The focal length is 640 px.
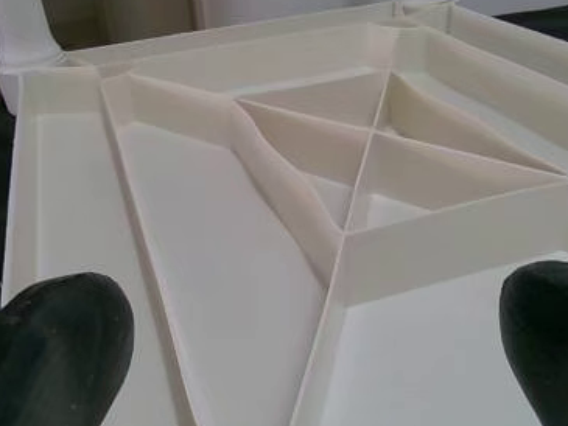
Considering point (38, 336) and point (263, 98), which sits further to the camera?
point (263, 98)

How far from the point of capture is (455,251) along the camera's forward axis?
0.233m

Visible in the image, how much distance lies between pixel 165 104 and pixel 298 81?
102mm

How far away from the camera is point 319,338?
19.1 centimetres

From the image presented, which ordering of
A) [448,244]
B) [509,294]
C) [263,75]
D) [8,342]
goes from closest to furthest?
[8,342]
[509,294]
[448,244]
[263,75]

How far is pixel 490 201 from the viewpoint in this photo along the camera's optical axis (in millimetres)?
232

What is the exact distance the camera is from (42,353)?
7.0 cm

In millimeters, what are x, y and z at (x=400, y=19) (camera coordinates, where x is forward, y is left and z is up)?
(492, -88, 147)

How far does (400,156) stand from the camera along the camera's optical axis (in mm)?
284

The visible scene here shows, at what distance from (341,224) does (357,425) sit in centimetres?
10.6

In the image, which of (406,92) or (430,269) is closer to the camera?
(430,269)

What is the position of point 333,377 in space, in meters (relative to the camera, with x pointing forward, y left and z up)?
(0.190, -0.015, -0.050)

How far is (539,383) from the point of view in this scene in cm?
9.3

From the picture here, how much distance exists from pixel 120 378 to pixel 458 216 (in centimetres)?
16.1

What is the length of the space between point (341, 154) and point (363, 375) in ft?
0.452

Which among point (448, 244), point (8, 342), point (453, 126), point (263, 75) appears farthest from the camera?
point (263, 75)

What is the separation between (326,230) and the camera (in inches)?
9.15

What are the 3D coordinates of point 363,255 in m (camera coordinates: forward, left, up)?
(0.220, -0.027, -0.015)

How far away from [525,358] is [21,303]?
0.242 ft

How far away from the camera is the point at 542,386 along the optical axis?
0.303 feet

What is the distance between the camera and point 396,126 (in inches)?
14.34

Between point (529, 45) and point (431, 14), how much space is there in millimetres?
104

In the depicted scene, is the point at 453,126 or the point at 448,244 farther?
the point at 453,126
